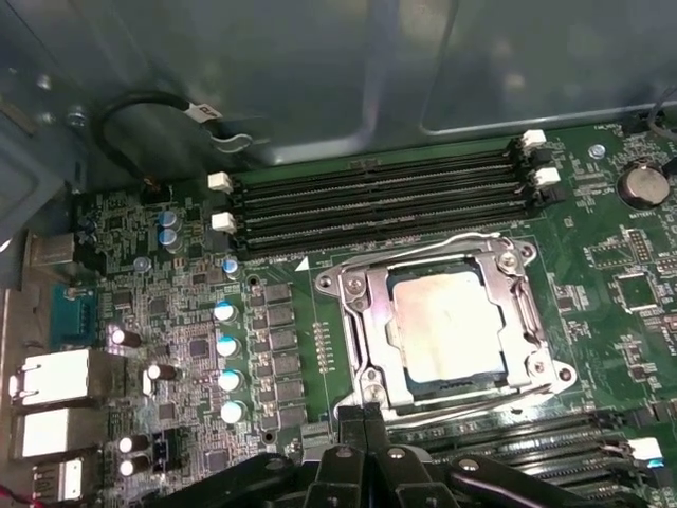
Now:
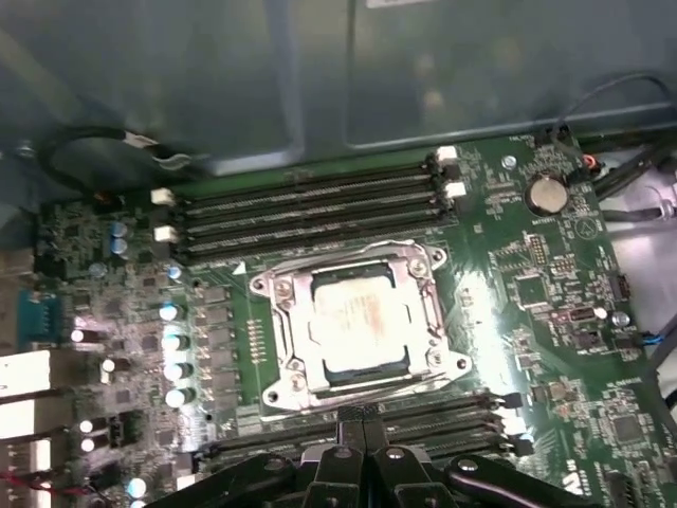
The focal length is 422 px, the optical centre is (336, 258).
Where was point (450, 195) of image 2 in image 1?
[542, 181]
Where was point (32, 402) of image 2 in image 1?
[65, 412]
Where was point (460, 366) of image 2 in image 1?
[563, 378]
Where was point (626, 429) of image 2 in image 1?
out of view
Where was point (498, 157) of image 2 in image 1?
[584, 146]
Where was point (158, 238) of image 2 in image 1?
[214, 226]
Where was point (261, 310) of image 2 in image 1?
[328, 311]
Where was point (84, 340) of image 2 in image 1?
[124, 342]
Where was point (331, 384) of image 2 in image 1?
[415, 398]
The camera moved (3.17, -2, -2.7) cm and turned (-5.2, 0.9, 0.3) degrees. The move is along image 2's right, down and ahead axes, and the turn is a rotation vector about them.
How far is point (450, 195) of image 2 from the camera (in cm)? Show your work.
Match in image 1: (542, 181)
Lens distortion: small
With the camera's turn undone = (542, 181) rotated by (5.2, -0.9, -0.3) degrees = (538, 140)
Disparity in x = 538 − 450 = 88 px
Pixels from centre = 538 − 336 = 202 px
Depth = (focal length × move right − pixels from centre × move ahead) ÷ disparity = (422 × 3.17 − 202 × (-2.7)) ÷ 88 = (1337.74 − (-545.4)) ÷ 88 = 1883.14 ÷ 88 = 21.4 cm
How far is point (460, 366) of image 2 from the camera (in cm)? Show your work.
Match in image 1: (563, 378)
Lens distortion: small
With the camera's turn undone = (563, 378) rotated by (5.2, -0.9, -0.3) degrees = (550, 336)
Disparity in x = 550 − 460 = 90 px
Pixels from centre = 550 − 336 = 214 px
Depth = (focal length × move right − pixels from centre × move ahead) ÷ disparity = (422 × 3.17 − 214 × (-2.7)) ÷ 90 = (1337.74 − (-577.8)) ÷ 90 = 1915.54 ÷ 90 = 21.3 cm
